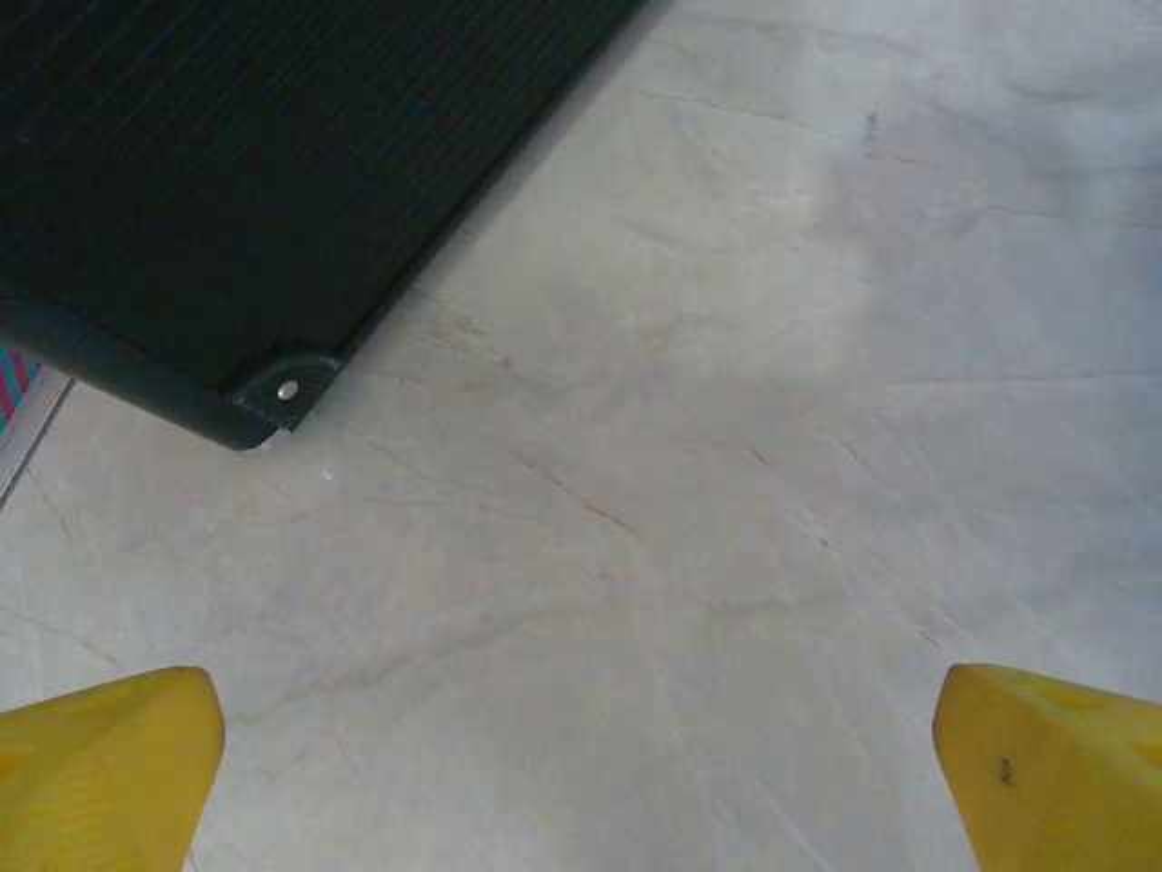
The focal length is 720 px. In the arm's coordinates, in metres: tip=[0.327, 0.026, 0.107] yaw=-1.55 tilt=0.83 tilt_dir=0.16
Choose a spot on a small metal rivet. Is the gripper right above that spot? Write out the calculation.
Small metal rivet: at (287, 387)
Going straight down, the gripper lands at: (632, 707)
Offset right in the picture ≈ -0.087 m
Offset up in the picture ≈ 0.081 m
Picture right, in the arm's axes = (cos(yaw), sin(yaw)) = (cos(-1.55), sin(-1.55)) = (0.021, -1.000)
Picture up, in the arm's axes = (-sin(yaw), cos(yaw)) = (1.000, 0.021)
Move = offset right * picture right + offset up * picture up = -0.087 * (0.021, -1.000) + 0.081 * (1.000, 0.021) = (0.079, 0.089) m
New position = tip + move = (0.327, 0.026) + (0.079, 0.089) = (0.406, 0.115) m
Length of the move = sqrt(0.079^2 + 0.089^2) = 0.119 m
Lined up (within 0.02 m)? 0.119 >= 0.02, so no
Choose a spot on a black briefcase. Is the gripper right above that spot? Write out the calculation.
Black briefcase: at (236, 164)
Going straight down, the gripper lands at: (632, 707)
Offset right in the picture ≈ -0.071 m
Offset up in the picture ≈ 0.105 m
Picture right, in the arm's axes = (cos(yaw), sin(yaw)) = (cos(-1.55), sin(-1.55)) = (0.021, -1.000)
Picture up, in the arm's axes = (-sin(yaw), cos(yaw)) = (1.000, 0.021)
Move = offset right * picture right + offset up * picture up = -0.071 * (0.021, -1.000) + 0.105 * (1.000, 0.021) = (0.104, 0.073) m
New position = tip + move = (0.327, 0.026) + (0.104, 0.073) = (0.431, 0.099) m
Length of the move = sqrt(0.104^2 + 0.073^2) = 0.127 m
Lined up (within 0.02 m)? 0.127 >= 0.02, so no
